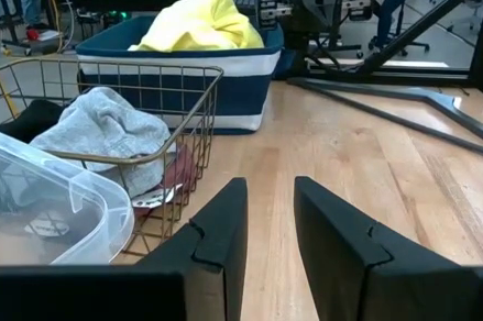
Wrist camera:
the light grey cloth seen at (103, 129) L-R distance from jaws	14 cm left.
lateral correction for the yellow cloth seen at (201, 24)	Left.
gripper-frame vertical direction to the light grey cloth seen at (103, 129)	Down.
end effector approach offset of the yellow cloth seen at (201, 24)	43 cm.
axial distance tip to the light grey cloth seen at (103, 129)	24 cm.
